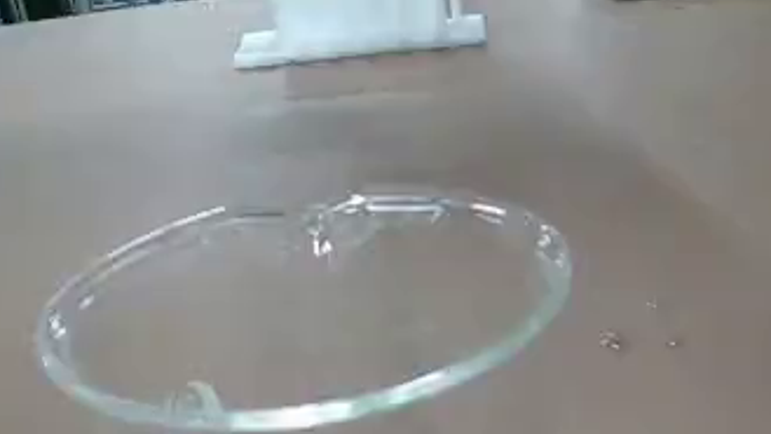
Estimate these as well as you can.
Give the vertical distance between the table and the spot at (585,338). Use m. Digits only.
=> 0.000
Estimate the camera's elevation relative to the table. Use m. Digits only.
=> 0.153
